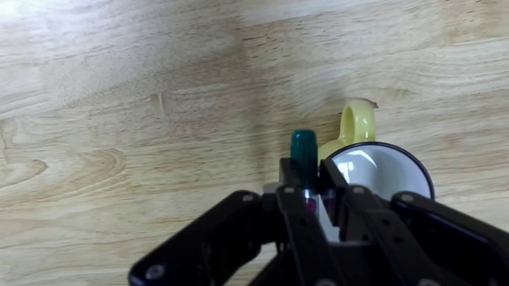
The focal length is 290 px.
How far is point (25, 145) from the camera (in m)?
0.336
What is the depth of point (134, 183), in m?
0.330
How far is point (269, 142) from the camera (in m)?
0.311
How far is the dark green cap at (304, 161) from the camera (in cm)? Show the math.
Actual span ≈ 3.5 cm
Edge pixels: (304, 130), (304, 188)
Span in the image = 188 − 130 = 58 px
Depth = focal length × actual span / span in the image = 290 × 3.5 / 58 = 17.5 cm
